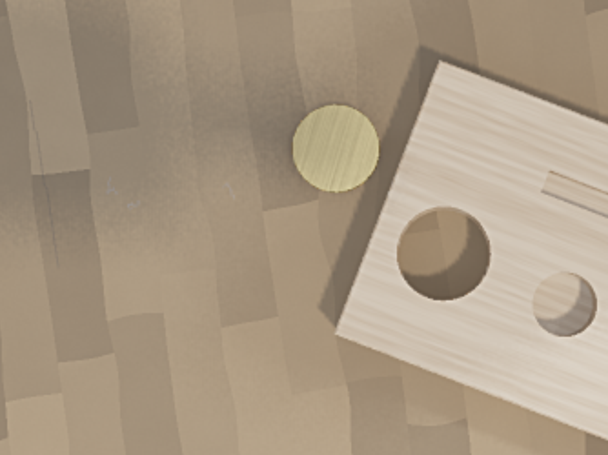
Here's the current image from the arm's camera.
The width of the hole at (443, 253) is 0.023 metres.
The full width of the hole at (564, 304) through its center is 0.016 metres.
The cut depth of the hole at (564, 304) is 0.008 metres.
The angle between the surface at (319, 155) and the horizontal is 0°.
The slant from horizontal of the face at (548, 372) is 0°.
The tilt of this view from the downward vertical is 8°.
